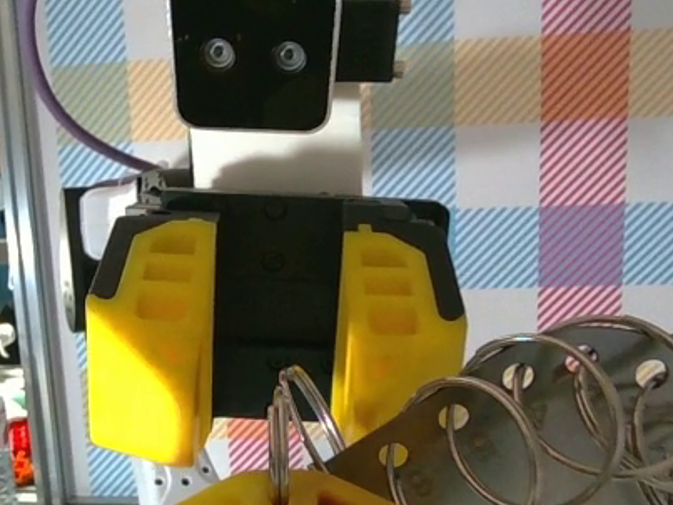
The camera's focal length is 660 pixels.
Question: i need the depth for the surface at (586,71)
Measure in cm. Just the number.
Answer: 69.3

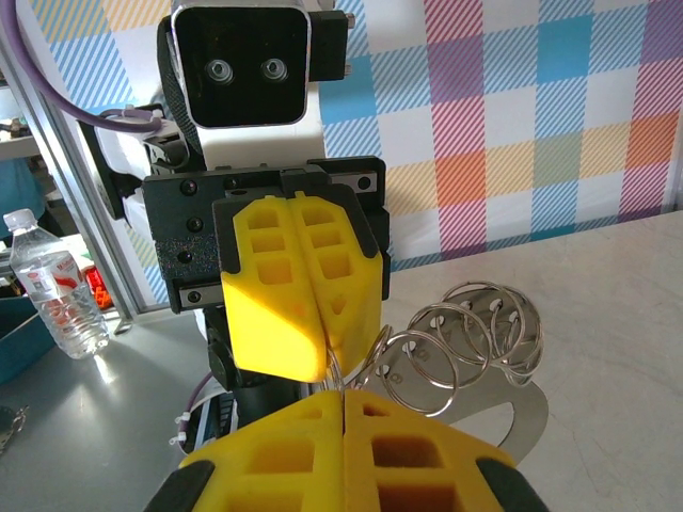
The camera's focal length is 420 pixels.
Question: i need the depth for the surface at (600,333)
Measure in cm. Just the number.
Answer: 49.4

